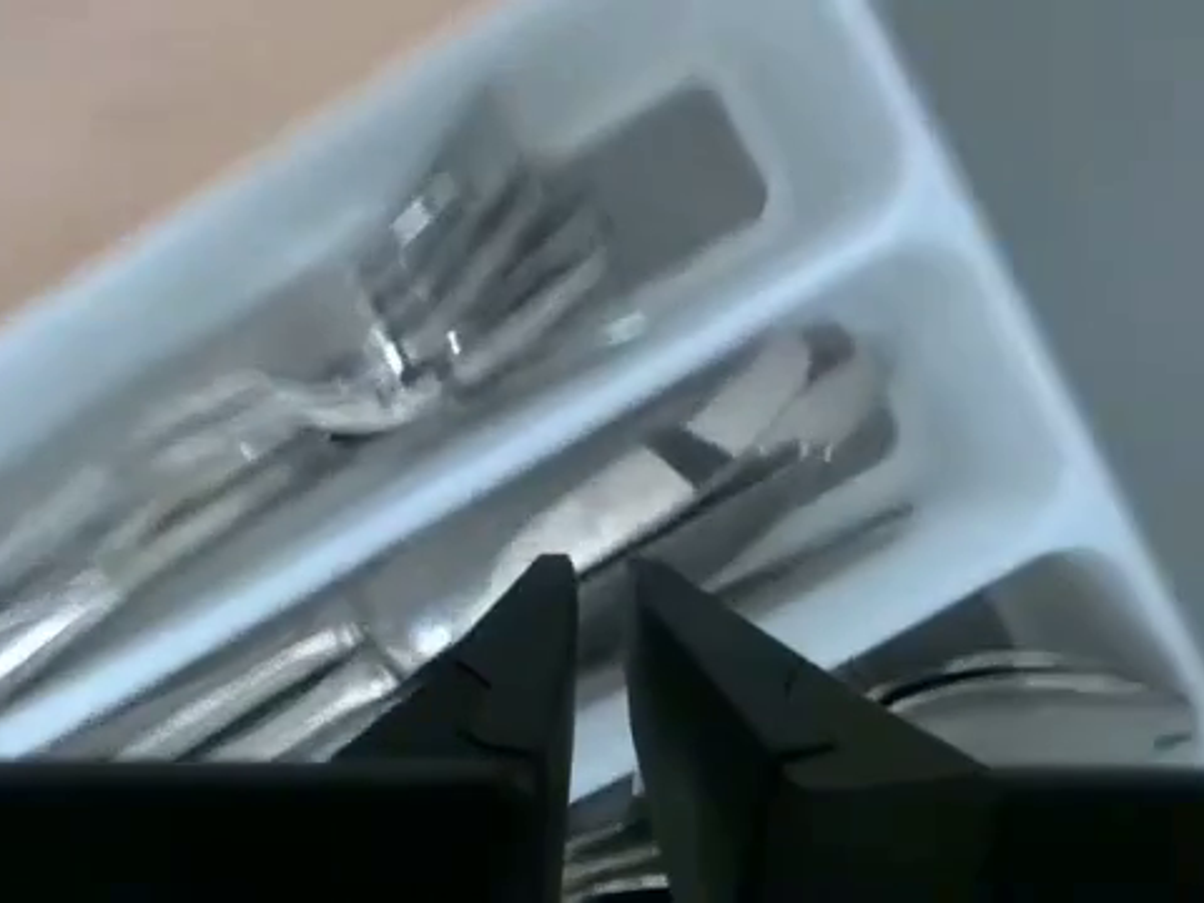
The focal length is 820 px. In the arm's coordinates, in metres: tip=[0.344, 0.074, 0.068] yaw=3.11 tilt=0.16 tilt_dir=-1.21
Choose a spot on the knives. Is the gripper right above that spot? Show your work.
Knives: pixel (658, 512)
Going straight down, the gripper lands at: (598, 474)
Offset right in the image ≈ 0.012 m
Offset up in the image ≈ -0.008 m
Image right, in the arm's axes = (cos(yaw), sin(yaw)) = (cos(3.11), sin(3.11)) = (-1.000, 0.032)
Image up, in the arm's axes = (-sin(yaw), cos(yaw)) = (-0.032, -1.000)
Move = offset right × image right + offset up × image up = 0.012 × (-1.000, 0.032) + (-0.008) × (-0.032, -1.000) = (-0.012, 0.008) m
Target = tip + move = (0.344, 0.074) + (-0.012, 0.008) = (0.332, 0.082) m
Length of the move = √((-0.012)² + 0.008²) = 0.014 m
Lined up (within 0.02 m)? 0.014 < 0.02, so yes
